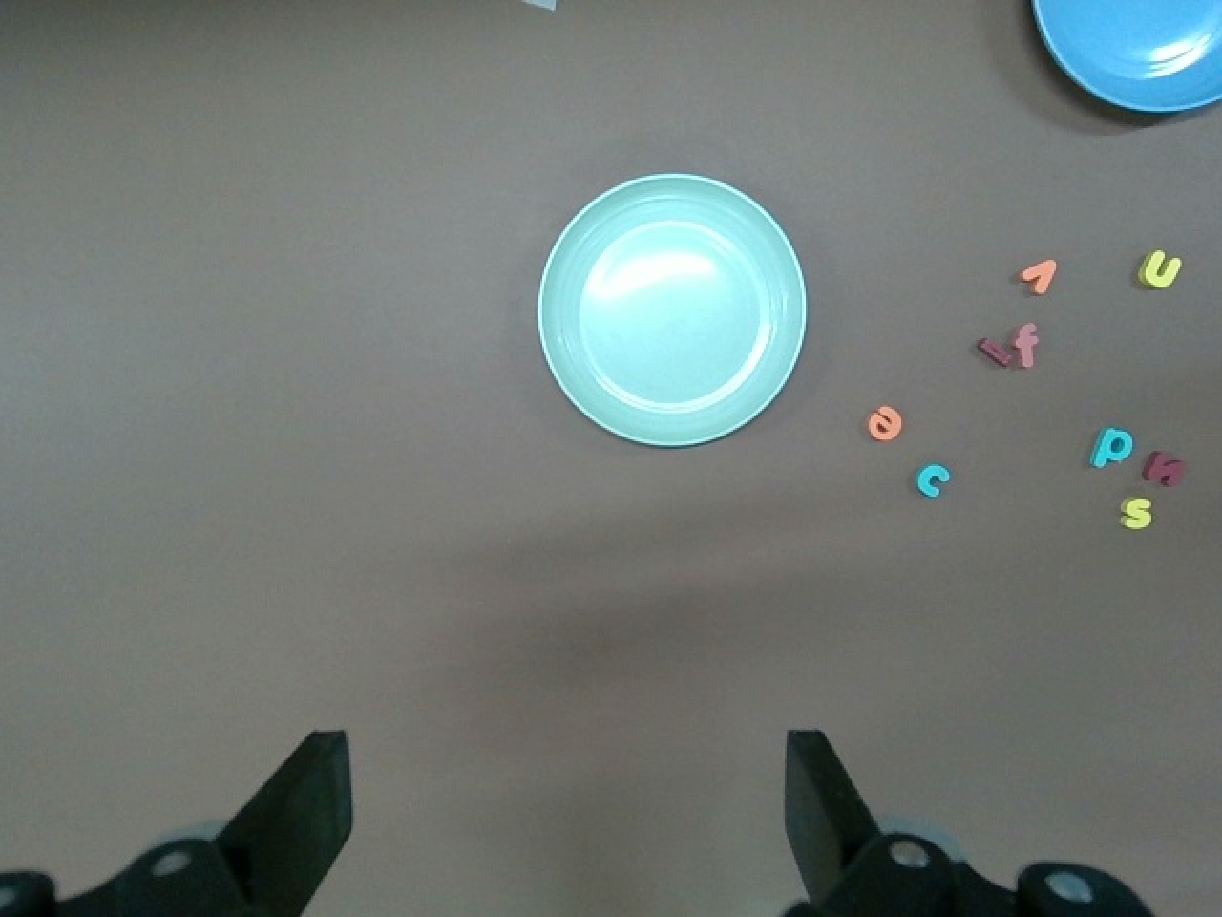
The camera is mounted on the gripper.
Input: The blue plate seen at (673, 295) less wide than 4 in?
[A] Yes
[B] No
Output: [B]
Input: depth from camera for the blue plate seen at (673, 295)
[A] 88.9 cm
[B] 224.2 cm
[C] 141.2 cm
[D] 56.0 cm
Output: [D]
